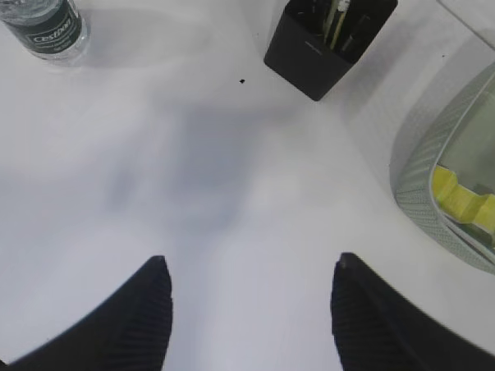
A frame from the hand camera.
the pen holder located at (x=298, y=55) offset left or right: 5.1 centimeters to the right
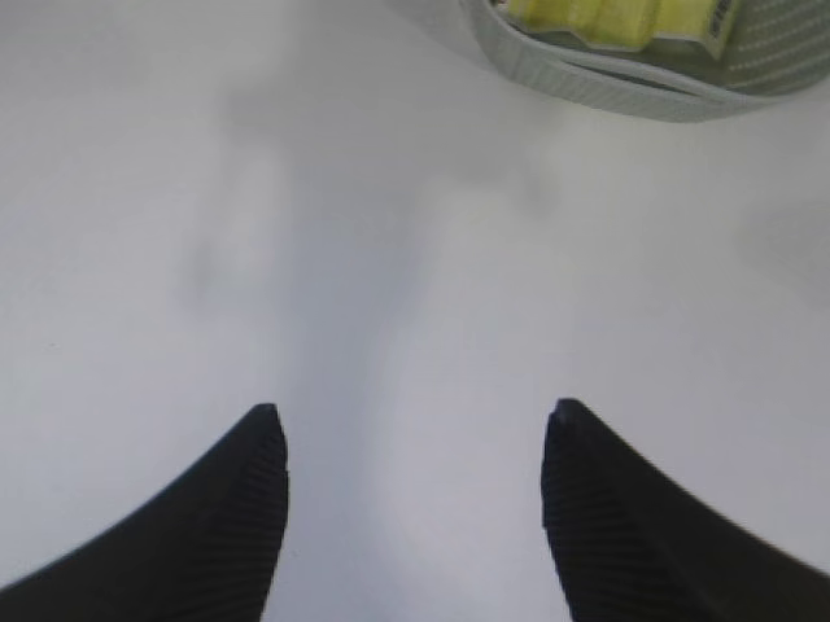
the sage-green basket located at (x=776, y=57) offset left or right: 18.1 centimeters to the right
